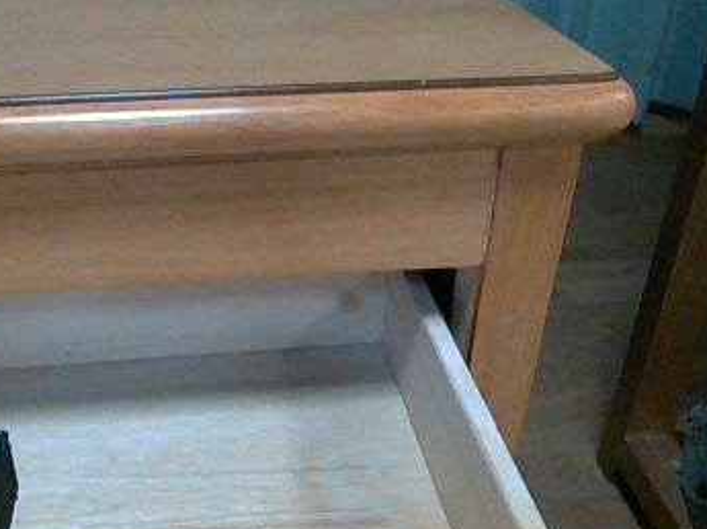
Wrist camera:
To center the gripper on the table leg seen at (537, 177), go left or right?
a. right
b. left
a
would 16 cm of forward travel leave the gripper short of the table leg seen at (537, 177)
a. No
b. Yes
b
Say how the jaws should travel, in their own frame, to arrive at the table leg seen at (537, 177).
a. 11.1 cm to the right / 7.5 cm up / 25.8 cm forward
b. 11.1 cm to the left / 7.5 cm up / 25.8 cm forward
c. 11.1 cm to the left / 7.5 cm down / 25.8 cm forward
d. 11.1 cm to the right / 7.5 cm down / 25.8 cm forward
d
